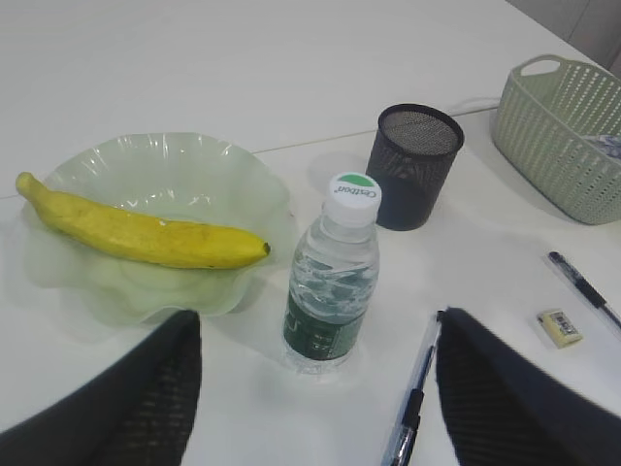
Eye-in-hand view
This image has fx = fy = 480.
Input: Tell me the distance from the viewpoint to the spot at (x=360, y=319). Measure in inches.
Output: around 13.1 inches
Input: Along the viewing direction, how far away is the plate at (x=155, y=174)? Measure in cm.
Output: around 47.3 centimetres
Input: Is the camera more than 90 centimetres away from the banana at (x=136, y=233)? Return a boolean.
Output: false
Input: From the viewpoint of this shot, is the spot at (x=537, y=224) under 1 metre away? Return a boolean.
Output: true
